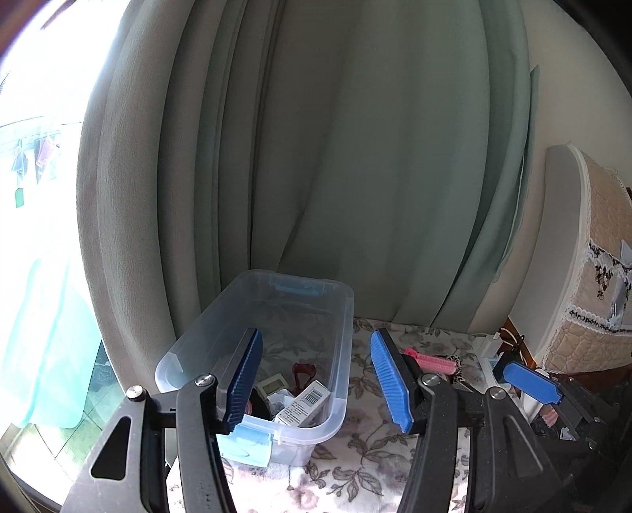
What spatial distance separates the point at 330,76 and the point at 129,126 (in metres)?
0.364

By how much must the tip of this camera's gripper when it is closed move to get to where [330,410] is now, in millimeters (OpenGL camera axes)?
(15, -105, -83)

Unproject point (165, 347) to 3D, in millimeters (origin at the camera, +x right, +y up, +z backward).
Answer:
(-185, -94, -249)

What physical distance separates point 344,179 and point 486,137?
0.303 m

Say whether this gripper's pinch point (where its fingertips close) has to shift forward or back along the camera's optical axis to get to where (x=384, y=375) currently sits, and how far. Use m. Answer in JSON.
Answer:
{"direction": "back", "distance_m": 0.037}

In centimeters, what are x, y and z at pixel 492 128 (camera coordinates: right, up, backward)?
(36.0, 28.9, -32.8)

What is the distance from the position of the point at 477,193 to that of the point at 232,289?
1.611 feet

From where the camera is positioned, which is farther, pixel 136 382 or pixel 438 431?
pixel 136 382

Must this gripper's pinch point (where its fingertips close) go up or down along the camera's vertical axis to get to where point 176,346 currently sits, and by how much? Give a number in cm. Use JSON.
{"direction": "down", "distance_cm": 5.6}

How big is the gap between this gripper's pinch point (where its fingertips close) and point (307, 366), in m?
0.289

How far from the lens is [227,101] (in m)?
0.340

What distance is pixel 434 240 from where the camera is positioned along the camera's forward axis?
448mm

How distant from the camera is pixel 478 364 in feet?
1.505

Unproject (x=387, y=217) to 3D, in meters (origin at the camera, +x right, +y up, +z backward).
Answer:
(0.144, 0.106, -0.456)

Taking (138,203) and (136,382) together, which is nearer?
(138,203)

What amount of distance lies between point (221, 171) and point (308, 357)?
16.02 inches

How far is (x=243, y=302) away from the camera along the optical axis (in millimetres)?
434

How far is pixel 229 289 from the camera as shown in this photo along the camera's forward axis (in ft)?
1.250

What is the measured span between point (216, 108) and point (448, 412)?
0.421 metres

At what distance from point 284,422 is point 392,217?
1.317 ft

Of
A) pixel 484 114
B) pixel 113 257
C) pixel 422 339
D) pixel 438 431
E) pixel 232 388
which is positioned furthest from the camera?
pixel 422 339

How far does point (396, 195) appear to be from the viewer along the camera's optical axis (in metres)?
0.433

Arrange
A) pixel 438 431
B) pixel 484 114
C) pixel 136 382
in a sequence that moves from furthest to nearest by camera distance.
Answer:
1. pixel 484 114
2. pixel 136 382
3. pixel 438 431

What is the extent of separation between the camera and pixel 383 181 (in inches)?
16.57

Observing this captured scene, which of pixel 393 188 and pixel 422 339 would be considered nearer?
pixel 393 188

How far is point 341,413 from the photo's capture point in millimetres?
202

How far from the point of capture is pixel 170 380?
210 millimetres
